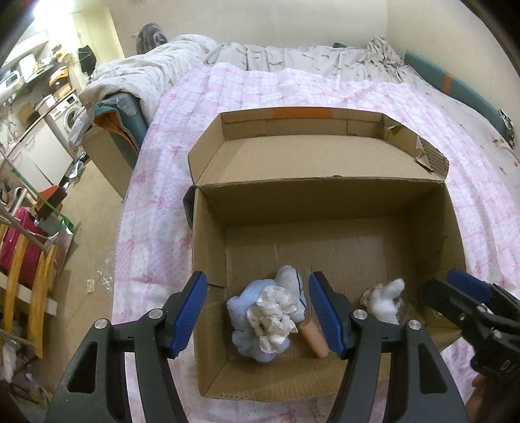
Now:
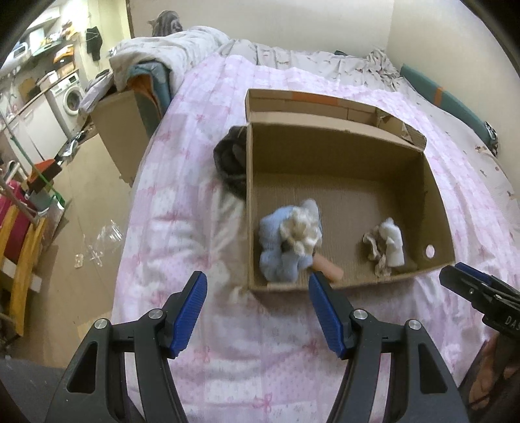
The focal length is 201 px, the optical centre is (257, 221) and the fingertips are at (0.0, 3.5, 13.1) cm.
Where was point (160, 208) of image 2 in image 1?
[137, 269]
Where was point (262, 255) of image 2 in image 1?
[233, 335]
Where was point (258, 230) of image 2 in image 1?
[227, 311]
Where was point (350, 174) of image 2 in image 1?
[349, 215]
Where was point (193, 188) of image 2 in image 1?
[167, 245]
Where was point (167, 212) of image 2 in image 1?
[143, 275]
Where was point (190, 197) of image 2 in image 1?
[163, 256]
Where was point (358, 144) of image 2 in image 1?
[355, 187]
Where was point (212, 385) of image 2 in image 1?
out of view
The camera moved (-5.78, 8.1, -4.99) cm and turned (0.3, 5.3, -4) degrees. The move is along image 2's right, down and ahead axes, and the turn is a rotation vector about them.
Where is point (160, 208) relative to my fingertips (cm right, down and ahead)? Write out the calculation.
In image 1: (137, 269)
Lens distortion: too large to triangulate
Estimated depth ≈ 29.7 cm
Right of the camera ≈ -15.7 cm
Down from the camera ≈ -2.0 cm
Offset = (right, down, depth) - fingertips = (-15.7, -2.0, 29.7) - (0.0, 3.5, 13.1) = (-15.7, -5.5, 16.6) cm
Between the fingers? no
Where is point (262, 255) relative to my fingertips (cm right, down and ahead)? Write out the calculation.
In image 1: (233, 335)
Lens distortion: too large to triangulate
Estimated depth ≈ 23.5 cm
Right of the camera = (x - centre x) · depth / focal length = (262 - 257) · 23.5 / 201 = 0.6 cm
Down from the camera = (y - centre y) · depth / focal length = (255 - 221) · 23.5 / 201 = 4.0 cm
Offset = (right, down, depth) - fingertips = (0.6, 4.0, 23.5) - (0.0, 3.5, 13.1) = (0.6, 0.5, 10.4) cm
Between the fingers? no
